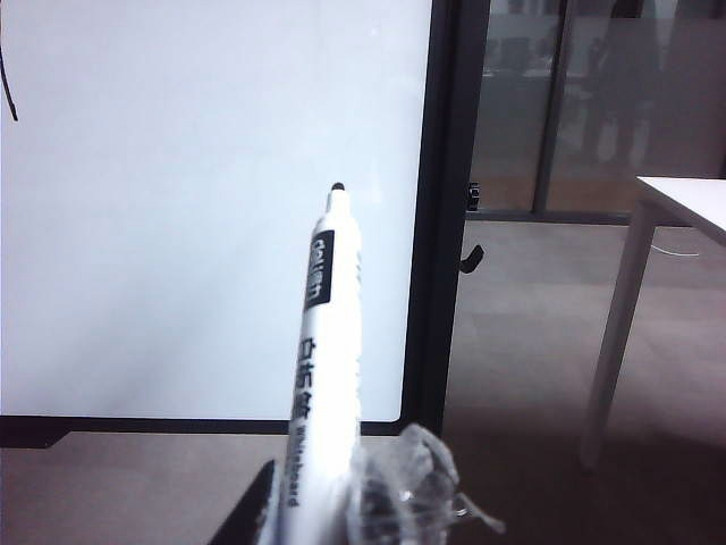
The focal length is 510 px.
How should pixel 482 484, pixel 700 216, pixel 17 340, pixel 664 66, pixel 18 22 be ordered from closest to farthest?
pixel 18 22 → pixel 17 340 → pixel 700 216 → pixel 482 484 → pixel 664 66

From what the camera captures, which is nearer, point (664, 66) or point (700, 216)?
point (700, 216)

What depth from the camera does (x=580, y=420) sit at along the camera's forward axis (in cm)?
153.5

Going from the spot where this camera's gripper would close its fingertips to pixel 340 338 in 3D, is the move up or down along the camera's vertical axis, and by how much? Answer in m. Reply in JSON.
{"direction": "up", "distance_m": 0.022}

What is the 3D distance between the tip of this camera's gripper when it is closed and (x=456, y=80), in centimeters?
31.8

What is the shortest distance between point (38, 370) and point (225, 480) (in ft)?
3.27

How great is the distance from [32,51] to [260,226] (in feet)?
0.63

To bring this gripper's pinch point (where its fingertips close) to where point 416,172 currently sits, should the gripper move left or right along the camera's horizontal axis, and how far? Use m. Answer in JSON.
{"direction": "right", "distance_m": 0.045}

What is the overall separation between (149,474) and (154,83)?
4.136ft

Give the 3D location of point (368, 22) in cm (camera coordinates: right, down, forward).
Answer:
(-0.1, -17.0, 35.4)

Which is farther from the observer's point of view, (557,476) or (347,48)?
(557,476)

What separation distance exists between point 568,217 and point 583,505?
223.8cm

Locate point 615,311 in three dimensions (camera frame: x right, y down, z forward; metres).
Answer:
(0.572, 0.095, 1.206)

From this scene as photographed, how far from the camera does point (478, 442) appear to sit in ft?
4.76

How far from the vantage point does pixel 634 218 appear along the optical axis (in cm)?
111.6

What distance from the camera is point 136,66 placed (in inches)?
14.17

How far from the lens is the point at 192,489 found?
1.31 meters

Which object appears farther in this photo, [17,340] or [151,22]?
[17,340]

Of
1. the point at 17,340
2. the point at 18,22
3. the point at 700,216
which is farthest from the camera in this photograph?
the point at 700,216

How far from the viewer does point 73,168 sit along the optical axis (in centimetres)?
38.6

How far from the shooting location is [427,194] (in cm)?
39.7

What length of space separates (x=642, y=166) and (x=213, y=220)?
3227 millimetres

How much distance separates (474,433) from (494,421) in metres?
0.08

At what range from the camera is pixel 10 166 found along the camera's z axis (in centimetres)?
38.3

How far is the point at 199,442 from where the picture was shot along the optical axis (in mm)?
1466

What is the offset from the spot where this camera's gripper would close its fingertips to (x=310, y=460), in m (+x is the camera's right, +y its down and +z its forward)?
(-0.002, -0.003, -0.004)

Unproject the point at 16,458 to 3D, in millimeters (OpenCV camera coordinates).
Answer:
(-942, 499, 1376)
